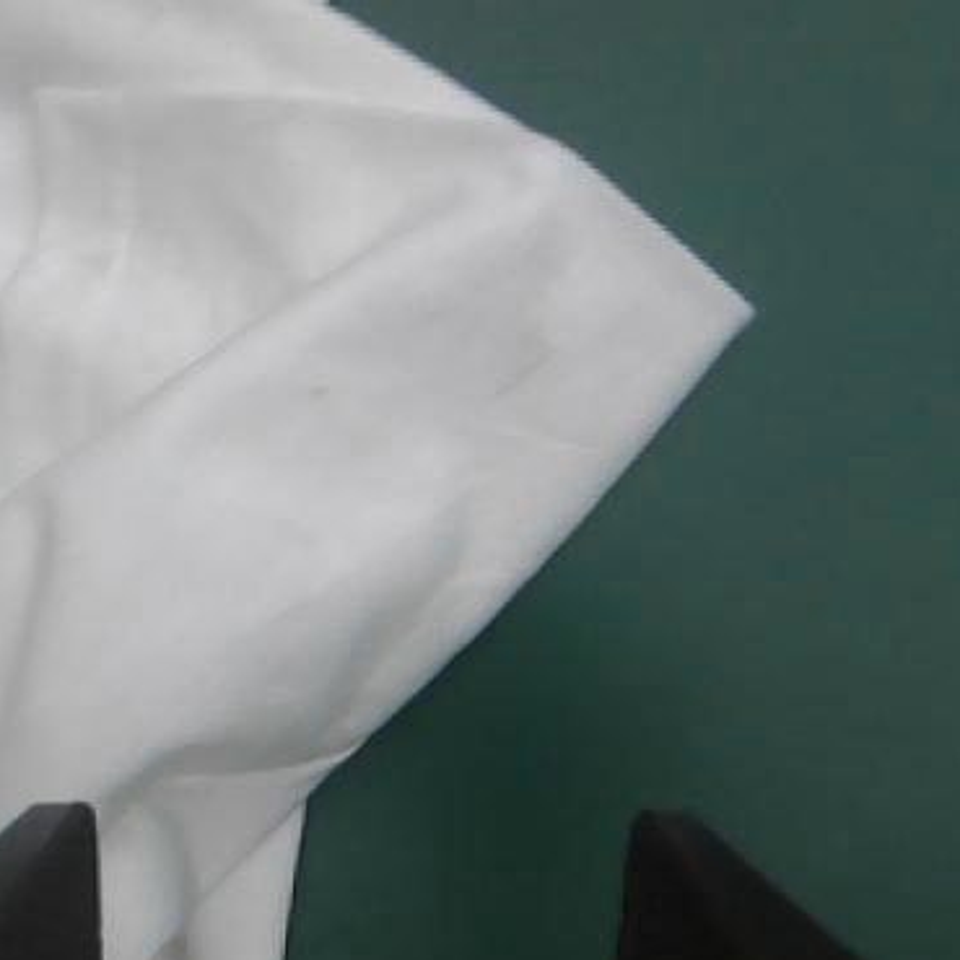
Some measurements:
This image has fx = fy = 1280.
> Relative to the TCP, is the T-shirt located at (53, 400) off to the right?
nope
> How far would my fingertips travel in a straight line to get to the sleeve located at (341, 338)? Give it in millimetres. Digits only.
156
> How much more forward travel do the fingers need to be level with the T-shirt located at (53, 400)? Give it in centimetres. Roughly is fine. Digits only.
15
